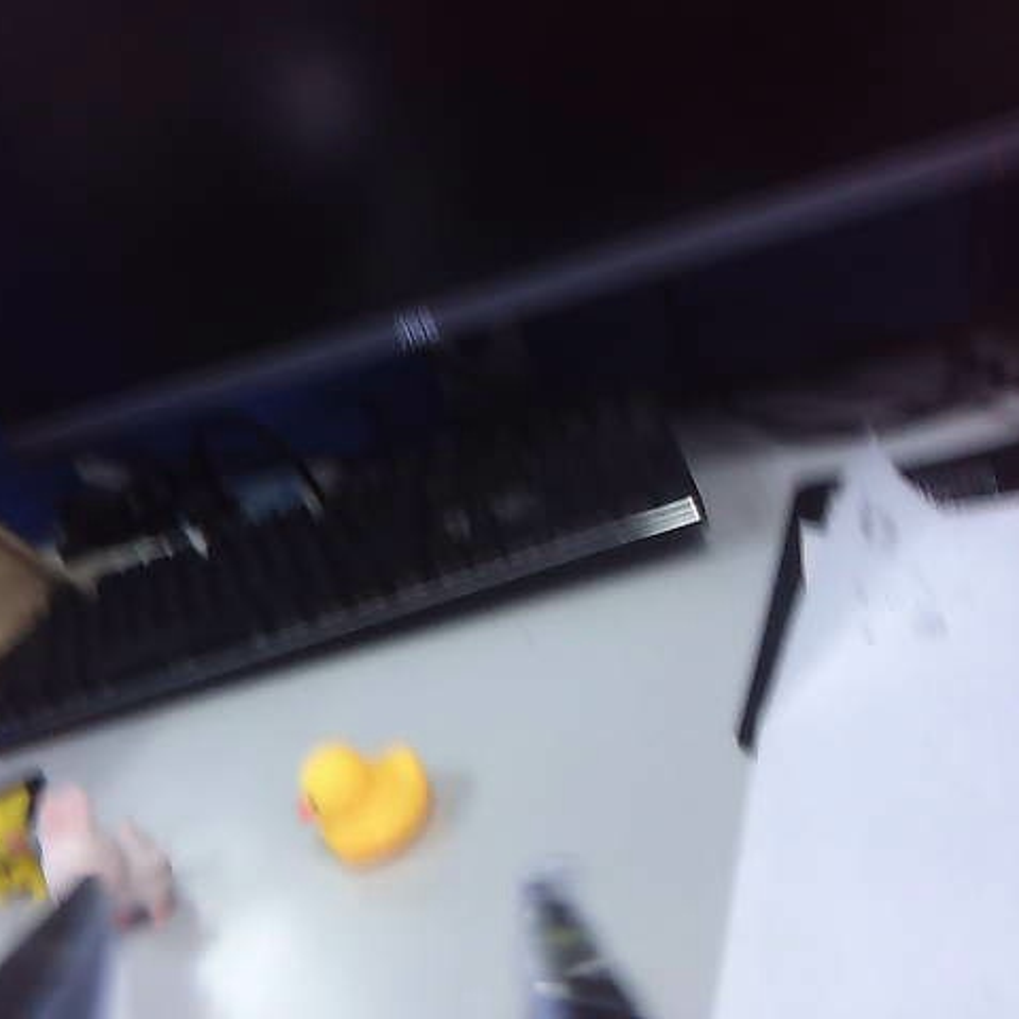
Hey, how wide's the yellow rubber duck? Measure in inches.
Approximately 2.0 inches.
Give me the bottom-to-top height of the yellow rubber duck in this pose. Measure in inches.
Approximately 1.6 inches.
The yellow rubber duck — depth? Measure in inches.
Approximately 15.0 inches.
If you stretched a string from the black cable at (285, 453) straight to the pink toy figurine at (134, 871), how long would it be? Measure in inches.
Approximately 14.7 inches.
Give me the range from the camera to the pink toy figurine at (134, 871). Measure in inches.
Approximately 15.6 inches.
